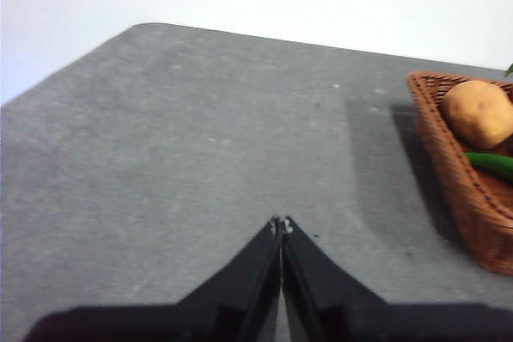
1. Within the frame, could more equal-width items be lined up side by side to the right of the yellow-brown potato than to its left?
Options: no | yes
no
2. To tap the yellow-brown potato on the edge farthest from the gripper, which edge should the gripper aim for, left or right as seen by the camera?
Options: left | right
right
